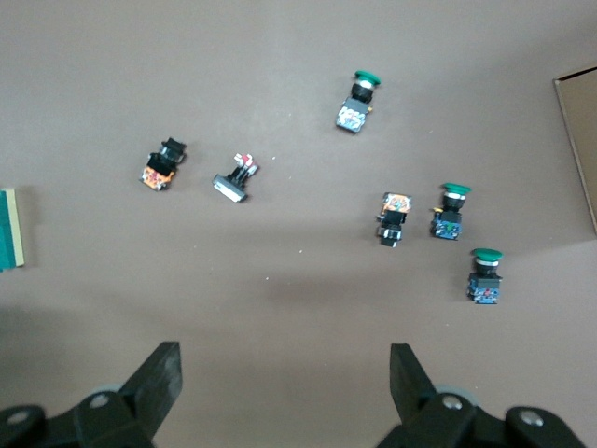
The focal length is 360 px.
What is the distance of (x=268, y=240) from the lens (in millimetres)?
542

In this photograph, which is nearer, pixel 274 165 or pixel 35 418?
pixel 35 418

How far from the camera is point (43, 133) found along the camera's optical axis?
53.1 centimetres

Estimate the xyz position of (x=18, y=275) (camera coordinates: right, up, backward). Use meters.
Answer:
(-0.447, -0.080, -0.566)

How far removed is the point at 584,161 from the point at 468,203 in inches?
6.30

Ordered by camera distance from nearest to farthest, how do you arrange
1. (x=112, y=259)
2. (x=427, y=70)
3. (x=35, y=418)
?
1. (x=35, y=418)
2. (x=427, y=70)
3. (x=112, y=259)

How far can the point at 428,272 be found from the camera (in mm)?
540

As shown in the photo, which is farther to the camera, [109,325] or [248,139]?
[109,325]

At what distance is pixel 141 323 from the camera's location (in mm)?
569

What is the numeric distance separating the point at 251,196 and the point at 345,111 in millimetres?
180

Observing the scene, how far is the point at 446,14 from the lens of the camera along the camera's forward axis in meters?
0.49

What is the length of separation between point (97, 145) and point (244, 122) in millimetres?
223

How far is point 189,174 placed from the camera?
53.2 centimetres

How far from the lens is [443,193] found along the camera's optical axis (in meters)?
0.52

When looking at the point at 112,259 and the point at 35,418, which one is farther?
the point at 112,259

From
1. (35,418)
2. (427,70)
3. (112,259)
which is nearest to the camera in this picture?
(35,418)

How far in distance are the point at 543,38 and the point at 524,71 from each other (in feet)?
0.15

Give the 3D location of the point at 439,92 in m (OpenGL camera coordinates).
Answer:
(0.194, 0.185, -0.502)

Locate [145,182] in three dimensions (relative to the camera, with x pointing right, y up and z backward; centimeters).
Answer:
(-22.3, 6.2, -51.5)

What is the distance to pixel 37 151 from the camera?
535 mm

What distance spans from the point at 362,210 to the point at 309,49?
0.24 meters

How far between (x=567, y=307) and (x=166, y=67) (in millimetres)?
690

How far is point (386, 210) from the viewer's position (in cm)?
51.0
